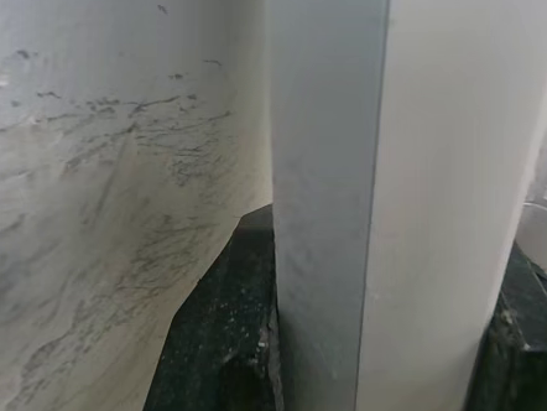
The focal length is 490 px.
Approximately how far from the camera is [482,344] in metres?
0.062

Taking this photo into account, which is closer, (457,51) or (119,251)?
(457,51)

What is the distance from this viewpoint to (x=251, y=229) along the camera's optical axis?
78 mm

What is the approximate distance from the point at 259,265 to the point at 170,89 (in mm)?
42

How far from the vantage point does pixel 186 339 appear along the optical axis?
0.064 m

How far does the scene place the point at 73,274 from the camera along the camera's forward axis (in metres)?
0.095

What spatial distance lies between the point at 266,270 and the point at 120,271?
4.6cm

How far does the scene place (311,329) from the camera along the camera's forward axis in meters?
0.063

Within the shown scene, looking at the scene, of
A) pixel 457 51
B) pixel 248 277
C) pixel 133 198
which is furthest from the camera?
pixel 133 198

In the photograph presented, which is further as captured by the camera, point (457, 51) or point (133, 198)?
point (133, 198)

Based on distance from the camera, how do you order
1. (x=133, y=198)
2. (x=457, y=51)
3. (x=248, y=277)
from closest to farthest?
1. (x=457, y=51)
2. (x=248, y=277)
3. (x=133, y=198)

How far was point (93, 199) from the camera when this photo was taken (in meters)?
0.093

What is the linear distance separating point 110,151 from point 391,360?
61 mm

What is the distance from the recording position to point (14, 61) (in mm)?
69

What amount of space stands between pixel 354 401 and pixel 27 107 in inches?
2.41

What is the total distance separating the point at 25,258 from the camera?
0.083 m

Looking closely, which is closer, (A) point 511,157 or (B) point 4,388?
(A) point 511,157

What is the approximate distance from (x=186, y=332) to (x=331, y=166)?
0.098 feet

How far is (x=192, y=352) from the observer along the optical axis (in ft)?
0.205

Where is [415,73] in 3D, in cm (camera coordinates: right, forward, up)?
(1.4, 4.7, 1.3)

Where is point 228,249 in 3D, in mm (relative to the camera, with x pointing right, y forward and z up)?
(-7, 76, -7)

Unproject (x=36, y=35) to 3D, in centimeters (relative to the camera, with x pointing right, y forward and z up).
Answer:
(-3.3, 7.1, 2.4)

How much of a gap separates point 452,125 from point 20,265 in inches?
2.77
